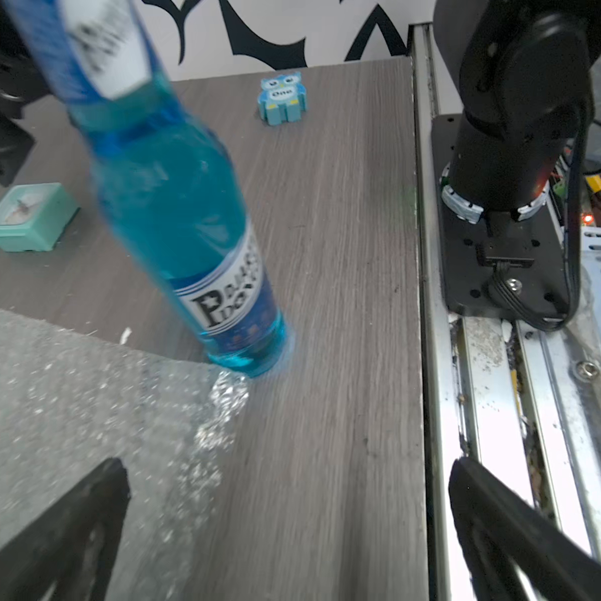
If we only count the gripper's forward direction, how far is the bottle from the fingertips? A rough figure will do. -> 2 inches
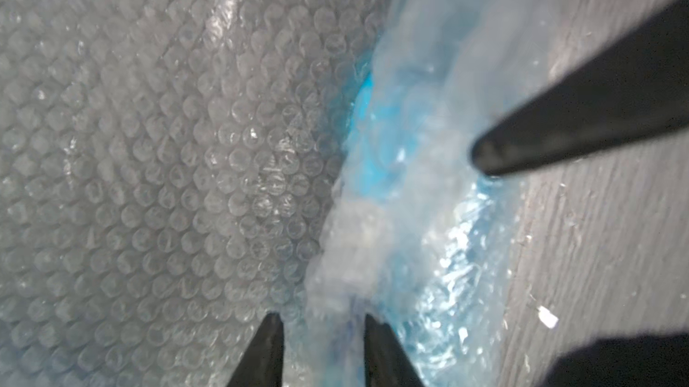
If we only count the gripper's forward direction, how far is the bubble wrap at x=115, y=50 from the fingertips? A rough figure will do. -> 3 inches
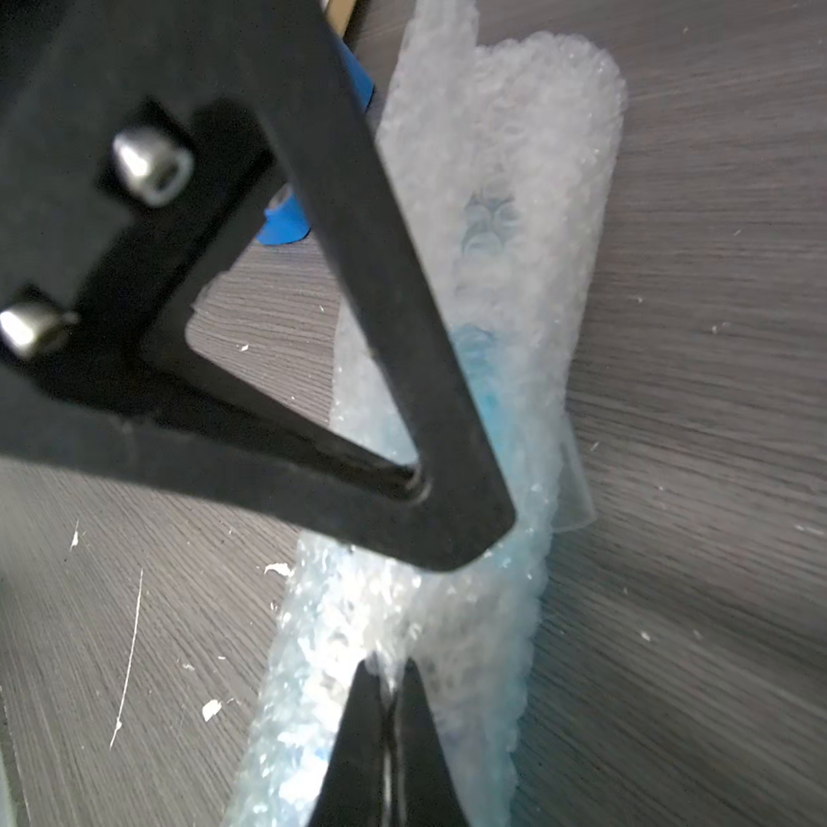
If we only count the gripper's forward direction, how far is the bubble wrap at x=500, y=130 from the fingertips? A rough figure will do. -> 4 inches
